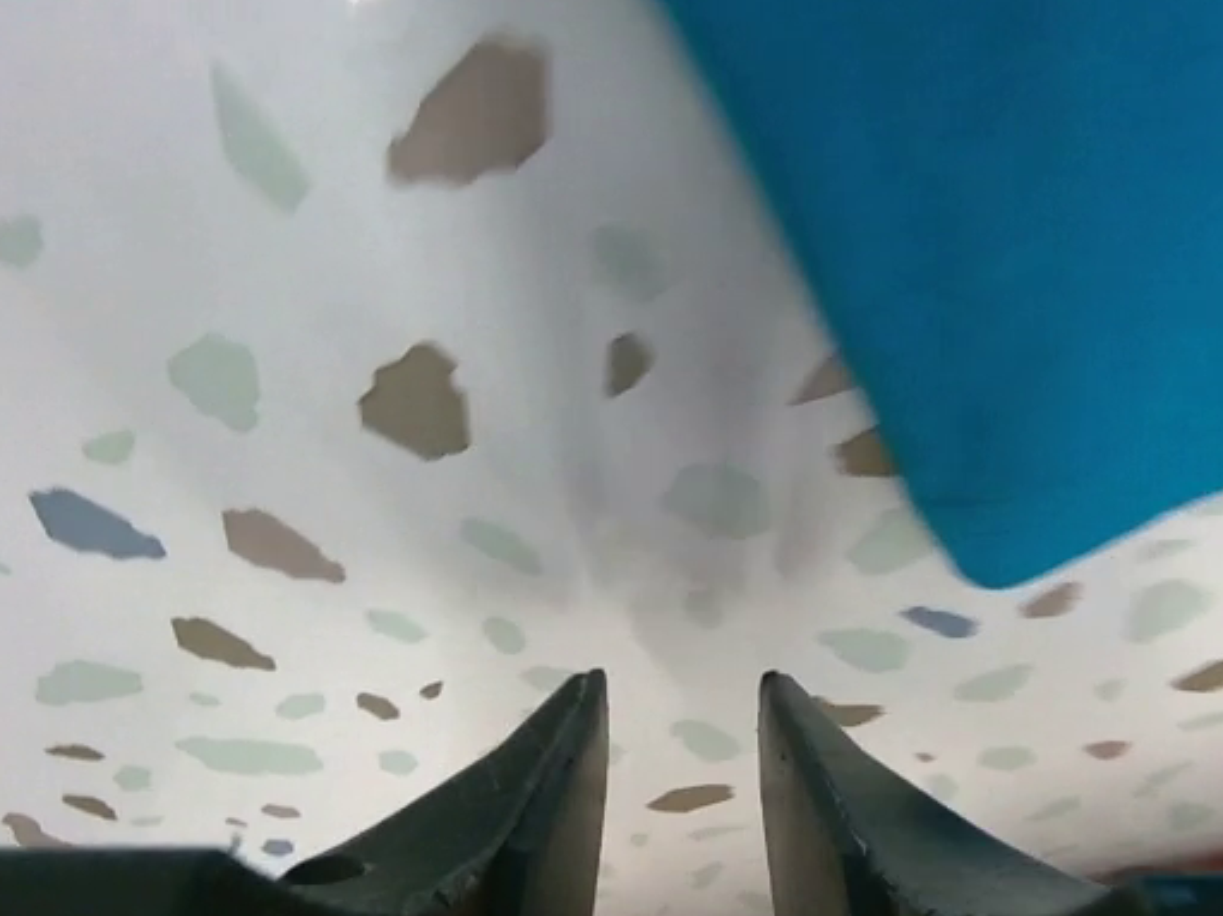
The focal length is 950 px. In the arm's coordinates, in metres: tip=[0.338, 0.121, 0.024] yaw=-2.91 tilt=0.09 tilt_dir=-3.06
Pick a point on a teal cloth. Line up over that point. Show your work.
Teal cloth: at (1101, 248)
Spot straight below the gripper: (669, 592)
Gap right in the image ~ 0.053 m
Gap up in the image ~ 0.064 m
Image right, in the arm's axes = (cos(yaw), sin(yaw)) = (cos(-2.91), sin(-2.91)) = (-0.973, -0.230)
Image up, in the arm's axes = (-sin(yaw), cos(yaw)) = (0.230, -0.973)
Move = gap right * image right + gap up * image up = 0.053 * (-0.973, -0.230) + 0.064 * (0.230, -0.973) = (-0.037, -0.074) m
Goal = tip + move = (0.338, 0.121) + (-0.037, -0.074) = (0.301, 0.047) m
Length of the move = sqrt((-0.037)**2 + (-0.074)**2) = 0.083 m
Lined up before moving (within 0.02 m)? 0.083 >= 0.02, so no
